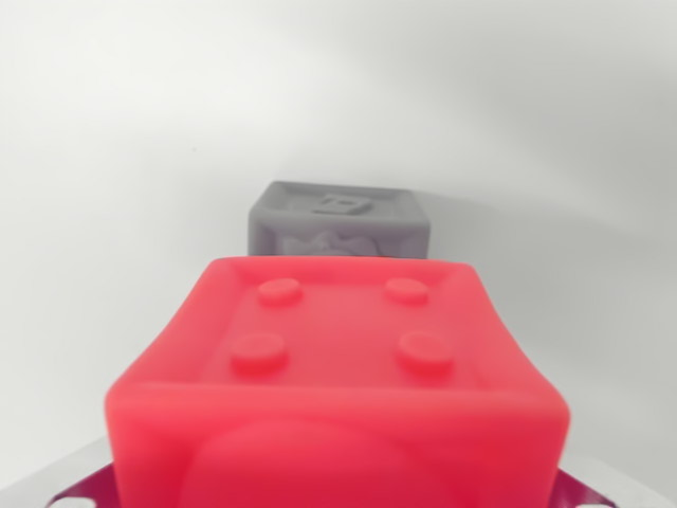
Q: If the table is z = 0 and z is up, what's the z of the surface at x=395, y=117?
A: 0 millimeters
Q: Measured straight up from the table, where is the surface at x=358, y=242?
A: 50 millimeters
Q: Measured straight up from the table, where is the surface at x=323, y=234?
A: 50 millimeters
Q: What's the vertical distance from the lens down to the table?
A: 206 millimeters
